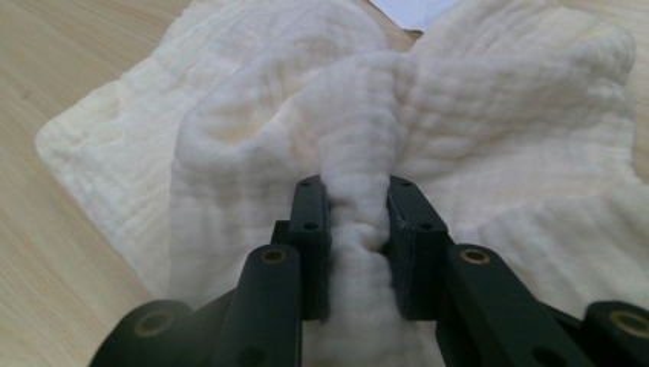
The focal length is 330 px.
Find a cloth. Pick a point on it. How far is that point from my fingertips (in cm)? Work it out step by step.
Where the fingertips would meet: pixel (350, 202), depth: about 11.2 cm
Cloth: pixel (271, 98), depth: about 11.9 cm
Ahead = object depth - fingertip depth = 11.9 - 11.2 = 0.7 cm
Right of the fingertips: about -2.8 cm
Down from the fingertips: about -3.7 cm
Total distance = sqrt(ahead^2 + right^2 + down^2) = sqrt(0.7^2 + (-2.8)^2 + (-3.7)^2) = 4.7 cm
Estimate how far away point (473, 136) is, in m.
0.106
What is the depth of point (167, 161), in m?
0.116
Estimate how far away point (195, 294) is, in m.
0.090
